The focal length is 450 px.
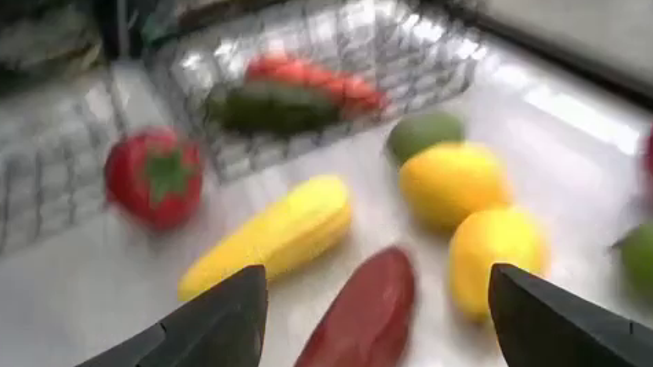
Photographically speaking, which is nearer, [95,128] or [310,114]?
[310,114]

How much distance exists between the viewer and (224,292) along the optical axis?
0.289 feet

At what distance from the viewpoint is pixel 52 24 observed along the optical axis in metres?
0.730

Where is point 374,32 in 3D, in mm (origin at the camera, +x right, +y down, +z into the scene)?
(59, -183, 557)

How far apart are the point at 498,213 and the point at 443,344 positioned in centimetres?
7.6

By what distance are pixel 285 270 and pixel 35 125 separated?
1.386ft

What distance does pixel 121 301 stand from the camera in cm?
30.1

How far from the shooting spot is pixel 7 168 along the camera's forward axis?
0.468 meters

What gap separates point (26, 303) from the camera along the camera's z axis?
0.316m

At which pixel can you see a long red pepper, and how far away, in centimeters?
(352, 331), 21.2 centimeters

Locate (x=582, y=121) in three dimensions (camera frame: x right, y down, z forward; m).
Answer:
(0.204, -0.049, 0.354)

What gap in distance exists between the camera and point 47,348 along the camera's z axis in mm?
282

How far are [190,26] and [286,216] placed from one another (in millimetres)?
468

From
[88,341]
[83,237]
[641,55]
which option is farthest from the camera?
[641,55]

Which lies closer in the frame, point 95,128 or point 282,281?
point 282,281

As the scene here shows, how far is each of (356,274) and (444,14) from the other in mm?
412

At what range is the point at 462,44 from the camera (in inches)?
19.18

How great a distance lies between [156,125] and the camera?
480 millimetres
